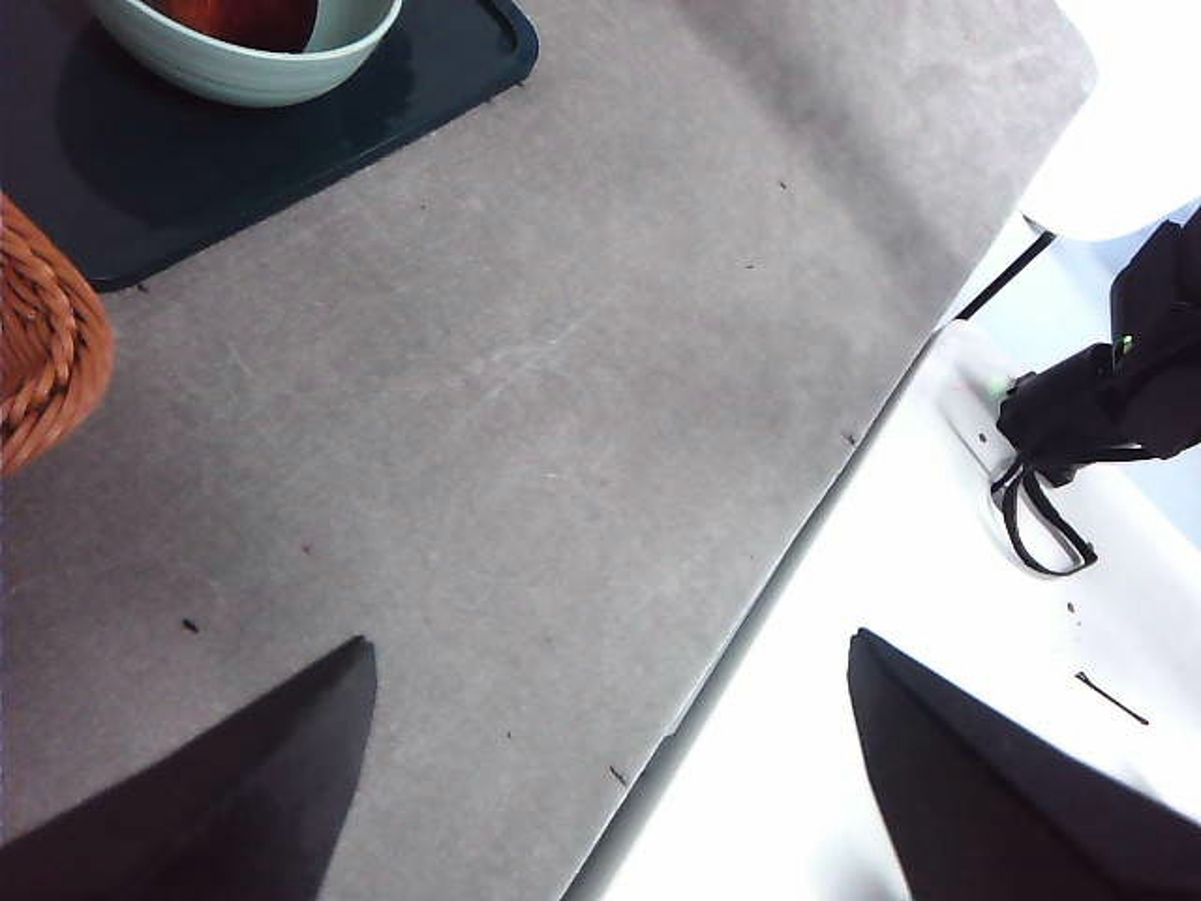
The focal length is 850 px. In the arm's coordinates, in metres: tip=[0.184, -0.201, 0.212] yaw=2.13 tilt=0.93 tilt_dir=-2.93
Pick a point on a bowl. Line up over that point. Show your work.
Bowl: at (246, 57)
Where the gripper would land: (373, 803)
Error right in the image ~ -0.085 m
Error up in the image ~ 0.229 m
Image right, in the arm's axes = (cos(yaw), sin(yaw)) = (cos(2.13), sin(2.13)) = (-0.531, 0.848)
Image up, in the arm's axes = (-sin(yaw), cos(yaw)) = (-0.848, -0.531)
Move = error right * image right + error up * image up = -0.085 * (-0.531, 0.848) + 0.229 * (-0.848, -0.531) = (-0.149, -0.194) m
New position = tip + move = (0.184, -0.201) + (-0.149, -0.194) = (0.035, -0.395) m
Distance to move = sqrt((-0.149)**2 + (-0.194)**2) = 0.245 m
Already lined up (within 0.02 m)? 0.245 >= 0.02, so no
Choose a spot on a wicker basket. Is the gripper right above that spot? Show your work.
Wicker basket: at (40, 336)
Where the gripper would land: (373, 803)
Error right in the image ~ -0.114 m
Error up in the image ~ 0.106 m
Image right, in the arm's axes = (cos(yaw), sin(yaw)) = (cos(2.13), sin(2.13)) = (-0.531, 0.848)
Image up, in the arm's axes = (-sin(yaw), cos(yaw)) = (-0.848, -0.531)
Move = error right * image right + error up * image up = -0.114 * (-0.531, 0.848) + 0.106 * (-0.848, -0.531) = (-0.029, -0.153) m
New position = tip + move = (0.184, -0.201) + (-0.029, -0.153) = (0.155, -0.354) m
Distance to move = sqrt((-0.029)**2 + (-0.153)**2) = 0.156 m
Lined up (within 0.02 m)? 0.156 >= 0.02, so no
